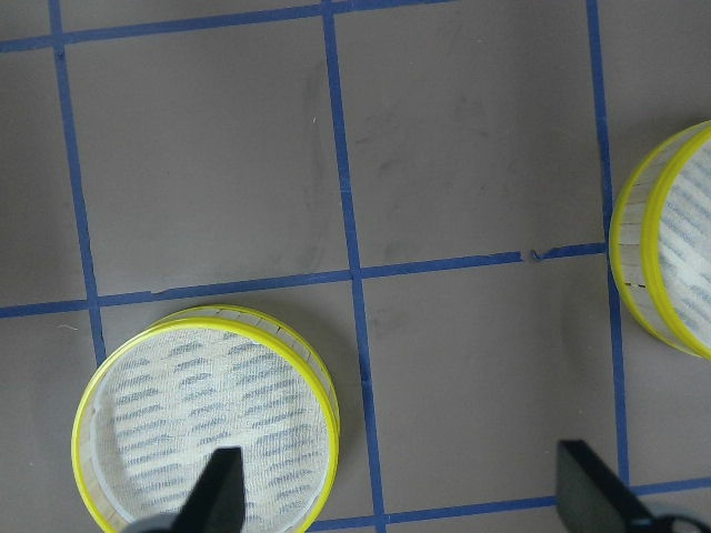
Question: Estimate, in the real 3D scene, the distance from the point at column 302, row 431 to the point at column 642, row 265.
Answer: I get 32.0 centimeters.

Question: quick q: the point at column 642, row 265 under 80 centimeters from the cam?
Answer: Yes.

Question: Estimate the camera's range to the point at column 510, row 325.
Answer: Looks like 47.7 centimeters.

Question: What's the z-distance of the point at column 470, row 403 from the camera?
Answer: Roughly 48.2 centimeters from the viewpoint.

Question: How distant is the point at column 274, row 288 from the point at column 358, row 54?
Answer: Roughly 22.3 centimeters in a straight line.

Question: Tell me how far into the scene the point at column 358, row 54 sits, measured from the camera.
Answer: It's about 45.7 centimeters away.

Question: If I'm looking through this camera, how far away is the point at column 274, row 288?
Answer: Maybe 47.3 centimeters.

